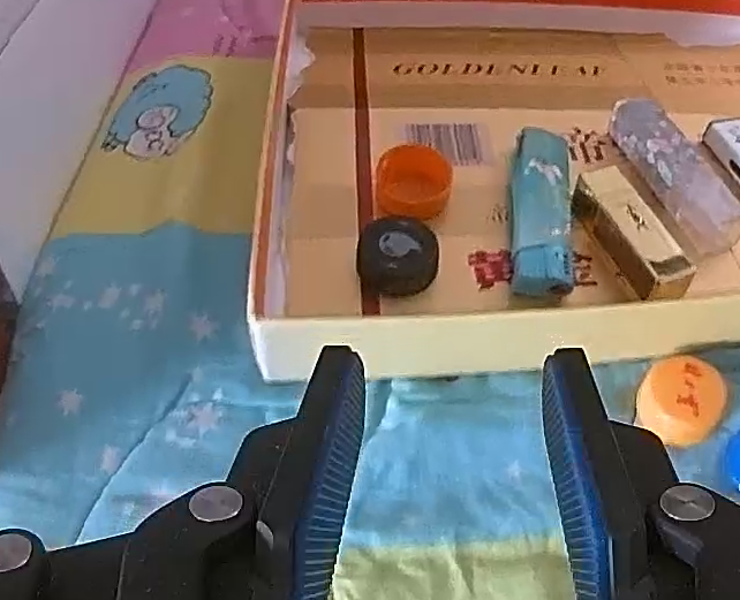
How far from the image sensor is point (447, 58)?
35.5 cm

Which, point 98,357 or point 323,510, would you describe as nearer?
point 323,510

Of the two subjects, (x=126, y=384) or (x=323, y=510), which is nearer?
(x=323, y=510)

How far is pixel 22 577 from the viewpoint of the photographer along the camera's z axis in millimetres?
72

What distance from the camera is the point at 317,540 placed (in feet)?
0.294

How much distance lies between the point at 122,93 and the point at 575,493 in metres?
0.323

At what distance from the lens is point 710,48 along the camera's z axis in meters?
0.370

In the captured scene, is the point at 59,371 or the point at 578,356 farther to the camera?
the point at 59,371

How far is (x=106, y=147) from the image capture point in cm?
30.6

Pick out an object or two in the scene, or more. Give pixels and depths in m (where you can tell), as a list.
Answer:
- shallow cardboard tray (587,334)
- orange cap (414,181): 0.283 m
- gold box (633,242): 0.247 m
- black cap (397,256): 0.251 m
- clear sparkly case (673,173)
- light-blue box (541,225): 0.259 m

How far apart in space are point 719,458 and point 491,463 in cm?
7.6

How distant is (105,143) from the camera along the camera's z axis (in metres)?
0.309

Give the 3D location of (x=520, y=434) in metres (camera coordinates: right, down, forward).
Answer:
(0.046, 0.043, 0.218)

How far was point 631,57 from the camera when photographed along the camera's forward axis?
362 mm

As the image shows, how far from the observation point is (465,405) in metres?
0.227

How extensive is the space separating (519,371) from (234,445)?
3.78 inches

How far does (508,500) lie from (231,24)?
1.003 ft

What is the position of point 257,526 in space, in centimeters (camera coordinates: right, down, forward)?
(-1.4, 2.8, 8.5)
